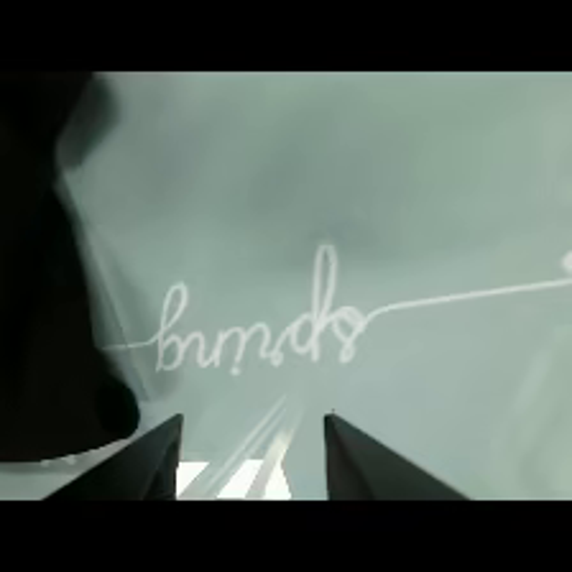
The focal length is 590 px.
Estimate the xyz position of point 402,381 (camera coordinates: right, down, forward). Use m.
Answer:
(0.058, 0.024, 0.219)

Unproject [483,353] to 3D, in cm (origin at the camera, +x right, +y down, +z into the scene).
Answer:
(8.1, 1.2, 20.2)

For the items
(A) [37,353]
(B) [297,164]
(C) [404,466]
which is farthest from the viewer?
(A) [37,353]

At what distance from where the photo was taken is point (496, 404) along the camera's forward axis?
20.6 centimetres

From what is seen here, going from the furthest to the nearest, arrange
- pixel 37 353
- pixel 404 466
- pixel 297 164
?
pixel 37 353 → pixel 297 164 → pixel 404 466

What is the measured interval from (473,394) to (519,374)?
0.055 feet

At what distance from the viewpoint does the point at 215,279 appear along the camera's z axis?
0.784 ft

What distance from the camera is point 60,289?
0.280 m

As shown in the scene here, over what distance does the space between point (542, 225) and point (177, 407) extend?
6.73 inches

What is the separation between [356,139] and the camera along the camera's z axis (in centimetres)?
19.4

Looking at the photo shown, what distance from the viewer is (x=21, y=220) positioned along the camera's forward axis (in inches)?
10.67

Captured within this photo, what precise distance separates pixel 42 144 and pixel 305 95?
0.121 meters

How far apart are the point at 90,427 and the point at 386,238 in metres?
0.177

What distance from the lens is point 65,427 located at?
298mm

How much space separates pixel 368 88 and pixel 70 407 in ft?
0.671

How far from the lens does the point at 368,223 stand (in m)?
0.203

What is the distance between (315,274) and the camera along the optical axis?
0.219 meters

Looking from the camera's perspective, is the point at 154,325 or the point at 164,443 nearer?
the point at 164,443

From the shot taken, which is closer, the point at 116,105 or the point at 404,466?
the point at 404,466

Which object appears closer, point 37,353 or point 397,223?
point 397,223

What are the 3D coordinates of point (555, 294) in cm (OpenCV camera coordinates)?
(9.7, -0.7, 18.5)

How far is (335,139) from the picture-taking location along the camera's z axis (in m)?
0.197

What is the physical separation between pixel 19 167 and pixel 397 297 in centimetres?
17.3
